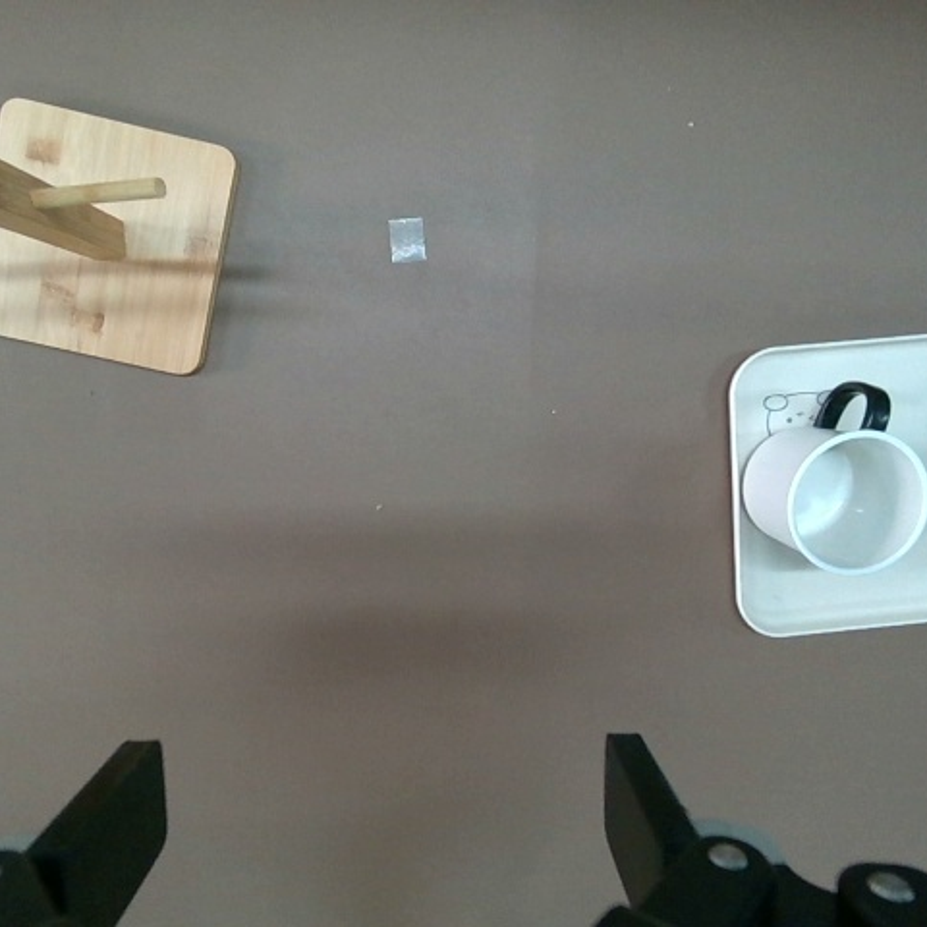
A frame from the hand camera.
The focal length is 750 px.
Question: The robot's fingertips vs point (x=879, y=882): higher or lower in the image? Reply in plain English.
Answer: In the image, the robot's fingertips appear higher than point (x=879, y=882).

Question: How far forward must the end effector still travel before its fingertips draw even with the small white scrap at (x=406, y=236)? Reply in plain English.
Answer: The approach depth from the fingertips to the small white scrap at (x=406, y=236) is about 38.5 cm.

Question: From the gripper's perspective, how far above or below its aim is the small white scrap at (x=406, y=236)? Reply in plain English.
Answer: The tool-frame vertical offset from the gripper line to the small white scrap at (x=406, y=236) comes out to 19.6 cm up.

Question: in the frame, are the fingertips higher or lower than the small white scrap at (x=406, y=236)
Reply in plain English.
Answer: In the frame, the fingertips appear lower than the small white scrap at (x=406, y=236).

